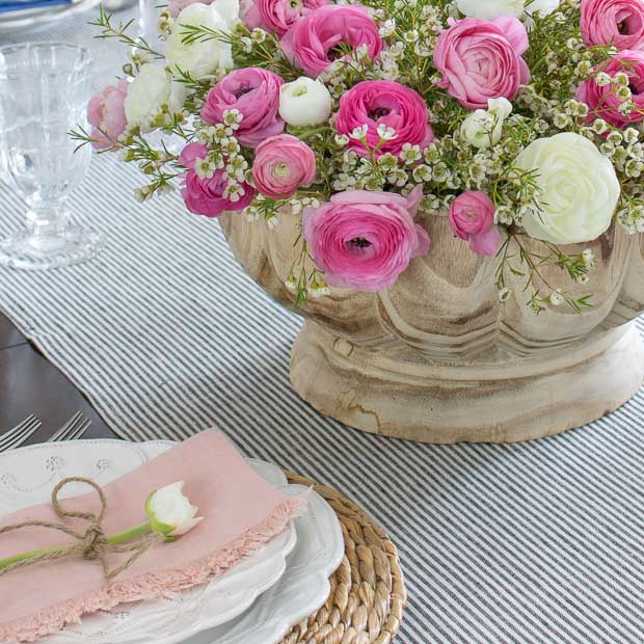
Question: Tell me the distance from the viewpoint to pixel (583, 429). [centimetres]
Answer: 167

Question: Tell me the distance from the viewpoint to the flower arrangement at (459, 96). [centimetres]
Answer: 158

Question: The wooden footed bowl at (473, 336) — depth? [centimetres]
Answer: 162

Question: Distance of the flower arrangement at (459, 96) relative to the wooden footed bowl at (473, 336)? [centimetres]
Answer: 19

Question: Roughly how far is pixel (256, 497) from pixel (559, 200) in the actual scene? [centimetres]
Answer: 31

